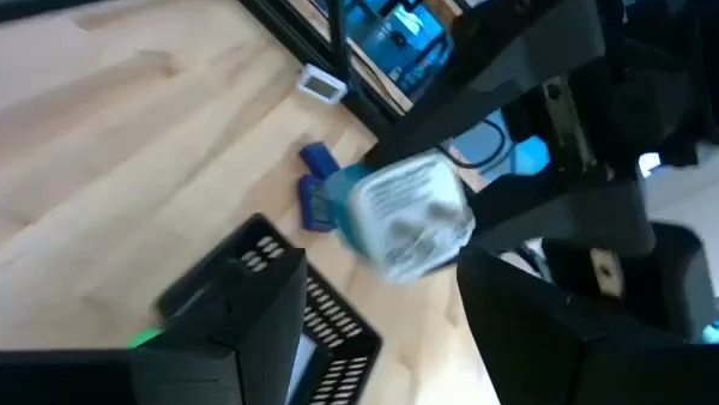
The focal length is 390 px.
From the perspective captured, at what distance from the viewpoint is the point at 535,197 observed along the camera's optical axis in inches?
5.53

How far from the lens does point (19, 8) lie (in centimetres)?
32.2

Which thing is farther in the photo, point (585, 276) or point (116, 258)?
point (116, 258)

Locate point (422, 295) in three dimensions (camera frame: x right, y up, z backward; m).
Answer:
(0.078, -0.116, -0.488)

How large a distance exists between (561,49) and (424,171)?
5.5 centimetres

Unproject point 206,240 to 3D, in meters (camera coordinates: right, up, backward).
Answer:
(-0.131, -0.032, -0.333)

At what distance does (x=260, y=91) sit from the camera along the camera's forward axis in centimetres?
47.7

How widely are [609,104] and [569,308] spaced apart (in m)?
0.098

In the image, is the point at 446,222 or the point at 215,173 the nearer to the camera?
the point at 446,222

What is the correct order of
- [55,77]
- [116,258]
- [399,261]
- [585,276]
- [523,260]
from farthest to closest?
[523,260] → [55,77] → [116,258] → [585,276] → [399,261]

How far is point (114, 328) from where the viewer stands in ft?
0.841

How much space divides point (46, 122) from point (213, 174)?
0.434ft

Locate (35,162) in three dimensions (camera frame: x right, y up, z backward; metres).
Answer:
(-0.232, 0.029, -0.274)

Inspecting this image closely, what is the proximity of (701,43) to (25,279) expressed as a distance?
353mm

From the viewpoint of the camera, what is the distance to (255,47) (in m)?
0.517

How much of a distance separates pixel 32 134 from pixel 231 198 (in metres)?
0.156

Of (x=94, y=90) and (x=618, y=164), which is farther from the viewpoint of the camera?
(x=94, y=90)

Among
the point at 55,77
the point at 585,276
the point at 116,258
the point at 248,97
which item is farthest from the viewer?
the point at 248,97

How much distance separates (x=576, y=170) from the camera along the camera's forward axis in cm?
15.1

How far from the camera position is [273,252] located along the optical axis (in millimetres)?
326

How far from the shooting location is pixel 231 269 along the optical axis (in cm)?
32.9

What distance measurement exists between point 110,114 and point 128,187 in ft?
0.239

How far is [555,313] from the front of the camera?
6.8 cm
